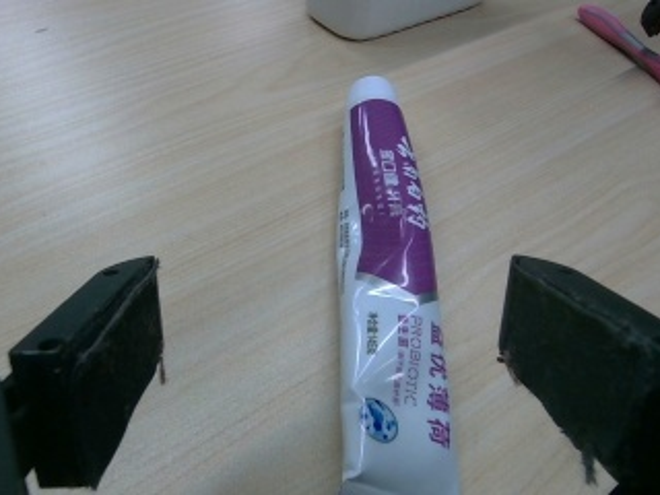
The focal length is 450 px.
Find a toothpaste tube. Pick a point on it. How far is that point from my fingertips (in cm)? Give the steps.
Where the fingertips would meet: at (335, 277), depth ≈ 11.4 cm
Toothpaste tube: at (399, 446), depth ≈ 12.2 cm
Forward = object depth − fingertip depth = 12.2 − 11.4 = 0.8 cm
Right of the fingertips ≈ 1.8 cm
Down from the fingertips ≈ 4.7 cm
Straight-line distance = √(forward² + right² + down²) = √(0.8² + 1.8² + 4.7²) = 5.1 cm
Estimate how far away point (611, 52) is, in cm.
31.3
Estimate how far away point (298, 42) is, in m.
0.31
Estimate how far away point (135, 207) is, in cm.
20.6
